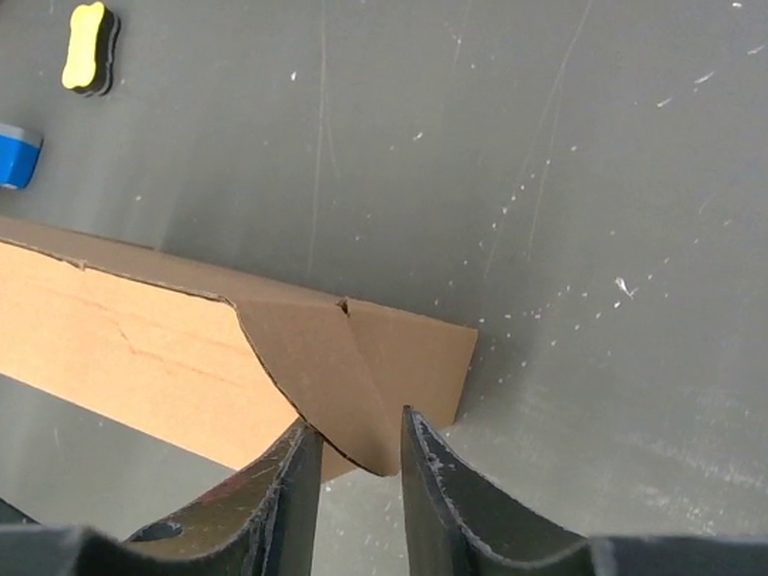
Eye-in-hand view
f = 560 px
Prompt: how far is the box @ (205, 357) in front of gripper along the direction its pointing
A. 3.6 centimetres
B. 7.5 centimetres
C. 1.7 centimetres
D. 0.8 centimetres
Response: A

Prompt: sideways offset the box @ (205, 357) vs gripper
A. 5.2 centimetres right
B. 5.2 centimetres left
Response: B

